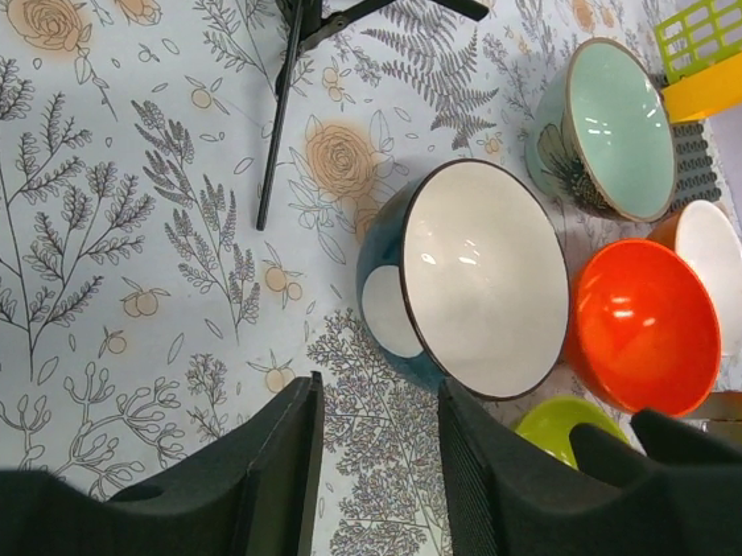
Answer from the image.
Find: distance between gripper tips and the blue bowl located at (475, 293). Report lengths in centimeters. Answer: The gap is 19.1cm.
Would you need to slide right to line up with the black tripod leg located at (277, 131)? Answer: No.
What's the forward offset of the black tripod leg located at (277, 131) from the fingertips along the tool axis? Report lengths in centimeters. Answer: Something like 14.2cm.
